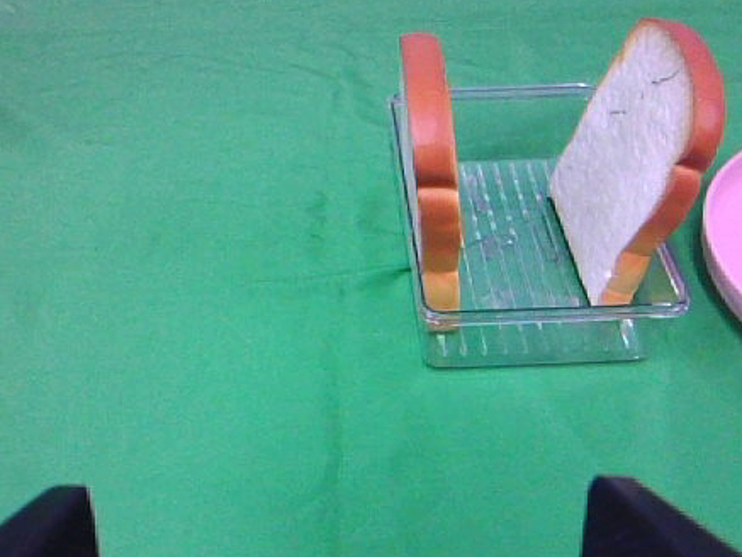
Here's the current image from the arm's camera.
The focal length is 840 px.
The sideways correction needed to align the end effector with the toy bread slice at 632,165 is 6.1 in to the right.
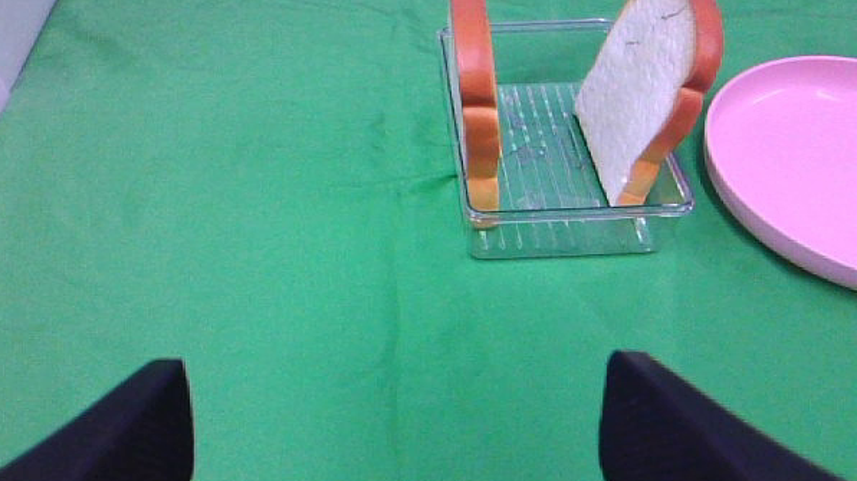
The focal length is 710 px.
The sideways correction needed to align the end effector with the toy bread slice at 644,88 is 6.1 in to the right.
